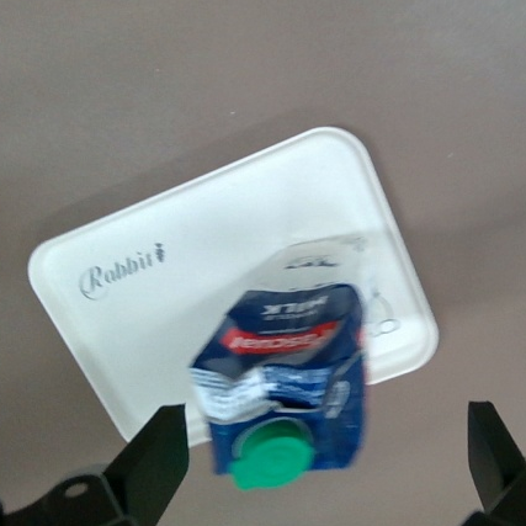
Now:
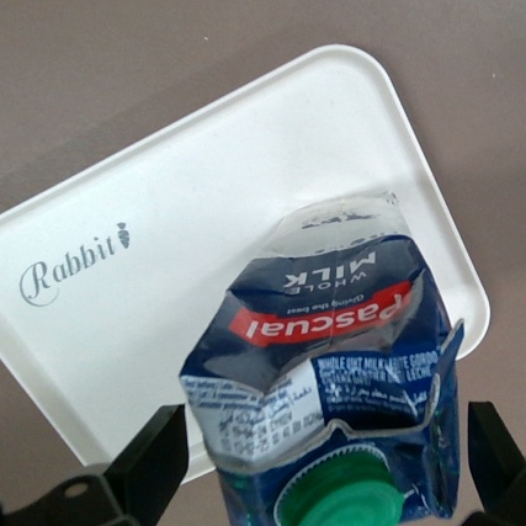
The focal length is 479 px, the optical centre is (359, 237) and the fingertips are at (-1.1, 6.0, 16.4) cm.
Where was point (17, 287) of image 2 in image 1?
[78, 284]
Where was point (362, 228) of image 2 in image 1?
[326, 274]
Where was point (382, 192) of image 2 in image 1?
[357, 238]
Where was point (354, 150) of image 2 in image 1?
[337, 205]
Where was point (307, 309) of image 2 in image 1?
[272, 332]
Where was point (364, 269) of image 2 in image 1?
[316, 307]
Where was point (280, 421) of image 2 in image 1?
[240, 398]
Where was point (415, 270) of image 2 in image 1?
[344, 313]
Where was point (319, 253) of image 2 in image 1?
[292, 290]
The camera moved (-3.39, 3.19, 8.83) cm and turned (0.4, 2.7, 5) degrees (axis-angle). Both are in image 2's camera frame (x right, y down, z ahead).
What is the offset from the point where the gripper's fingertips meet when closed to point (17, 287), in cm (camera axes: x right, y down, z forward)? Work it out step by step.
Same point in image 1: (78, 284)
Lens distortion: small
With the camera's turn undone = (78, 284) rotated by (-0.4, -2.7, -5) degrees = (52, 315)
Parallax in x = 52 - 17 = 35 px
Pixels from centre = 52 - 359 = -307 px
Depth = (focal length · move right - pixels from centre · move ahead) / parallax = (479 · (-3.39) - (-307) · 8.83) / 35 = (-1623.81 - (-2710.81)) / 35 = 1087 / 35 = 31.1 cm
Right of the camera ≈ -22.5 cm
Down from the camera ≈ 3.3 cm
Offset = (right, down, depth) - fingertips = (-22.5, 3.3, 31.1) - (-1.1, 6.0, 16.4) = (-21.4, -2.7, 14.7) cm
If I closed now, would that point be between the fingertips? no
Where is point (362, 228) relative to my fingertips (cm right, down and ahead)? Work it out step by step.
Same point in image 1: (326, 274)
Lens distortion: small
With the camera's turn undone = (326, 274) rotated by (-0.4, -2.7, -5) degrees = (307, 281)
Parallax in x = 307 - 362 = -55 px
Pixels from centre = 307 - 359 = -52 px
Depth = (focal length · move right - pixels from centre · move ahead) / parallax = (479 · (-3.39) - (-52) · 8.83) / (-55) = (-1623.81 - (-459.16)) / (-55) = -1164.65 / (-55) = 21.2 cm
Right of the camera = (x - centre x) · depth / focal length = (362 - 359) · 21.2 / 479 = 0.1 cm
Down from the camera = (y - centre y) · depth / focal length = (228 - 237) · 21.2 / 479 = -0.4 cm
Offset = (right, down, depth) - fingertips = (0.1, -0.4, 21.2) - (-1.1, 6.0, 16.4) = (1.2, -6.4, 4.8) cm
If I closed now, would that point be between the fingertips? no
